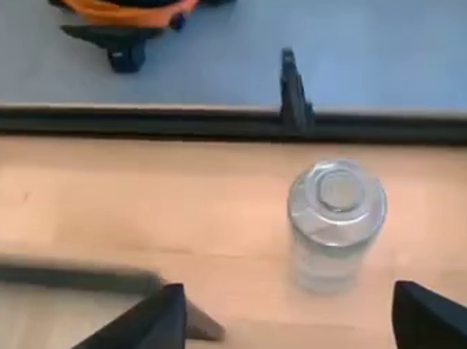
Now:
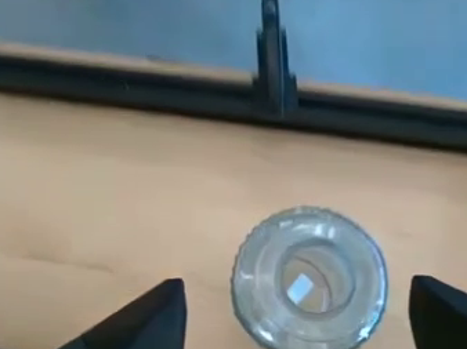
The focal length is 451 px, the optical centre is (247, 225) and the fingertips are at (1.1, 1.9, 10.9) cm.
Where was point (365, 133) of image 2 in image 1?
[366, 139]
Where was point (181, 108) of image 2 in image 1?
[228, 135]
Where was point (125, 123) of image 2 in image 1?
[187, 149]
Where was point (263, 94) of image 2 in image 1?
[288, 119]
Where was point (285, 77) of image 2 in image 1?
[304, 106]
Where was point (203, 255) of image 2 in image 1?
[259, 236]
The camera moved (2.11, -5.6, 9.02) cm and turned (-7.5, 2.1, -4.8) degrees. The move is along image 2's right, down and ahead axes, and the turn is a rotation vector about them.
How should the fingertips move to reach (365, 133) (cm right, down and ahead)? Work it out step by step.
Match in image 1: (366, 139)
Lens distortion: small
Corrected for the turn = (366, 139) rotated by (7.5, -2.1, 4.8) degrees = (361, 87)
Parallax in y = 87 - 133 = -46 px
Pixels from centre = 87 - 225 = -138 px
Depth = (focal length × move down - pixels from centre × move ahead) / parallax = (451 × (-5.6) - (-138) × 9.02) / (-46) = (-2525.6 - (-1244.76)) / (-46) = -1280.84 / (-46) = 27.8 cm
Right of the camera = (x - centre x) × depth / focal length = (365 - 247) × 27.8 / 451 = 7.3 cm
Down from the camera = (y - centre y) × depth / focal length = (133 - 225) × 27.8 / 451 = -5.7 cm
From the fingertips = (right, down, depth) - fingertips = (7.3, -5.7, 27.8) - (1.1, 1.9, 10.9) = (6.2, -7.6, 16.9) cm
If I closed now, would that point be between the fingertips? no
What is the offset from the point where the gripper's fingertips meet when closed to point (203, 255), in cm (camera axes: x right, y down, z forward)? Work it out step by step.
Match in image 1: (259, 236)
Lens distortion: small
Corrected for the turn = (259, 236) rotated by (7.5, -2.1, 4.8) degrees = (244, 177)
Parallax in y = 177 - 255 = -78 px
Pixels from centre = 177 - 225 = -48 px
Depth = (focal length × move down - pixels from centre × move ahead) / parallax = (451 × (-5.6) - (-48) × 9.02) / (-78) = (-2525.6 - (-432.96)) / (-78) = -2092.64 / (-78) = 26.8 cm
Right of the camera = (x - centre x) × depth / focal length = (203 - 247) × 26.8 / 451 = -2.6 cm
Down from the camera = (y - centre y) × depth / focal length = (255 - 225) × 26.8 / 451 = 1.8 cm
From the fingertips = (right, down, depth) - fingertips = (-2.6, 1.8, 26.8) - (1.1, 1.9, 10.9) = (-3.7, -0.1, 15.9) cm
If I closed now, would that point be between the fingertips? no
